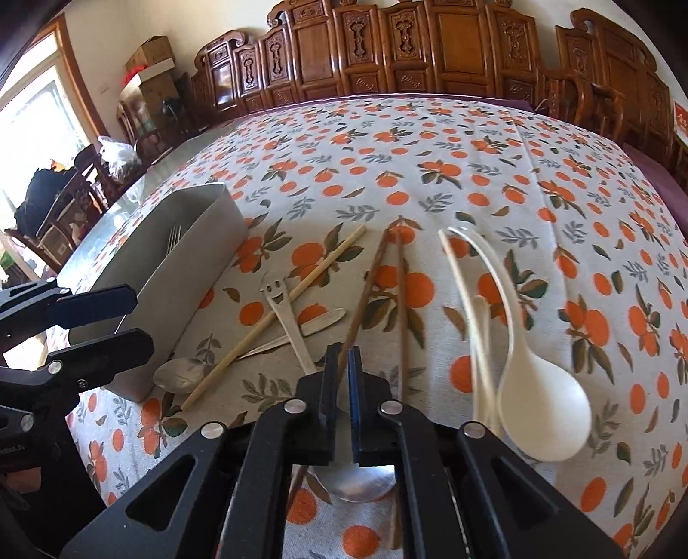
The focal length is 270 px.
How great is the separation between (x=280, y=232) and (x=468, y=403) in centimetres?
20.2

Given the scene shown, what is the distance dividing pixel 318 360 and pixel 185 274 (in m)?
0.12

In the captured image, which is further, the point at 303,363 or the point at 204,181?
the point at 204,181

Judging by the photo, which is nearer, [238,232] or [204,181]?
[238,232]

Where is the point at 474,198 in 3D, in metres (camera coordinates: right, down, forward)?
(0.121, -0.084, 0.210)

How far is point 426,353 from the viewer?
0.459 feet

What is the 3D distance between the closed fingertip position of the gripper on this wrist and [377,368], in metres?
0.02

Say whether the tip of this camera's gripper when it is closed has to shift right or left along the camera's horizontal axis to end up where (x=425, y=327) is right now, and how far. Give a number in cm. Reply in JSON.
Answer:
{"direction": "right", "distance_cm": 4.8}

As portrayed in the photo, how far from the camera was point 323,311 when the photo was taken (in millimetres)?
172

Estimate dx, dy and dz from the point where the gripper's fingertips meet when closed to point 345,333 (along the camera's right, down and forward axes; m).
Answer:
(0.001, -0.010, 0.029)

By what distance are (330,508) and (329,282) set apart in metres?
0.14

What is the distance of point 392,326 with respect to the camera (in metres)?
0.15

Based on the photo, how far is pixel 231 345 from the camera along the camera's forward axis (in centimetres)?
17.1

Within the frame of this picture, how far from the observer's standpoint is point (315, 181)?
280 millimetres

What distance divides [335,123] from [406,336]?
0.42 meters

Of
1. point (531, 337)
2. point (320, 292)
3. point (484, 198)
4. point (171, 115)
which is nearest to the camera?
point (531, 337)

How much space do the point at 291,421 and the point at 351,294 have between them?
112mm

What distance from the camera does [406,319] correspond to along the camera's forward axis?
0.511 feet

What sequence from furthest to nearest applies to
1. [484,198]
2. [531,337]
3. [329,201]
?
[329,201] → [484,198] → [531,337]

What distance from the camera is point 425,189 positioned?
0.23m

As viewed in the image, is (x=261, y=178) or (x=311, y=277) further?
(x=261, y=178)

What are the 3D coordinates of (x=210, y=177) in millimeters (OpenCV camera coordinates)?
(-227, -193, 385)

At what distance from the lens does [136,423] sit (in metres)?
0.14

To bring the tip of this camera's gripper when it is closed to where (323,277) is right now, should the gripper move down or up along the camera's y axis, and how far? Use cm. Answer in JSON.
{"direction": "up", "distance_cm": 4.6}

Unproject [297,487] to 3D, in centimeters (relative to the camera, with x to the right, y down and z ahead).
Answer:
(-2.3, 10.2, 10.8)

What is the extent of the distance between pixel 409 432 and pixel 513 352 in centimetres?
8.7

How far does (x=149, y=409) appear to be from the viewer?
0.15m
